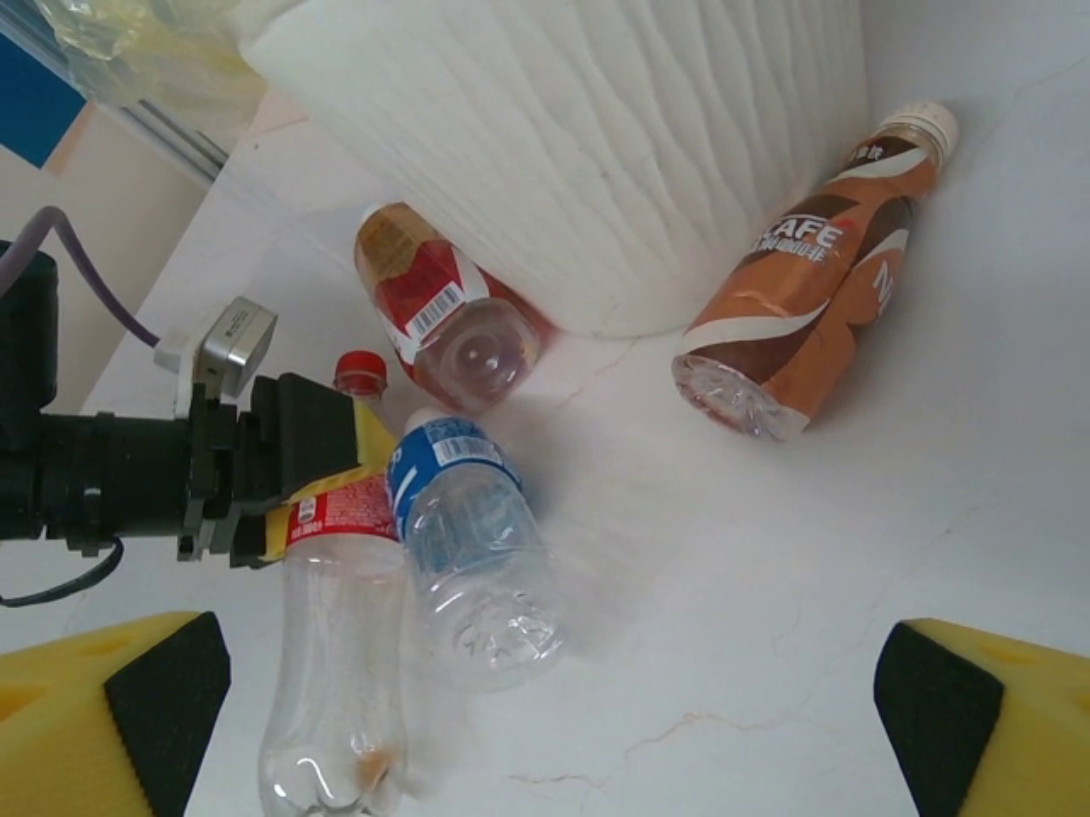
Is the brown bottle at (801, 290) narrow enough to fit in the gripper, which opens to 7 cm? Yes.
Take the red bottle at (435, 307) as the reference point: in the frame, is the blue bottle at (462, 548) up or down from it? down
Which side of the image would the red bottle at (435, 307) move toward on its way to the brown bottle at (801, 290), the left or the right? right
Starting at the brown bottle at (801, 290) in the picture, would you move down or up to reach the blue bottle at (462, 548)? down
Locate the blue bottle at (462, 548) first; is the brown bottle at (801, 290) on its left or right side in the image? right
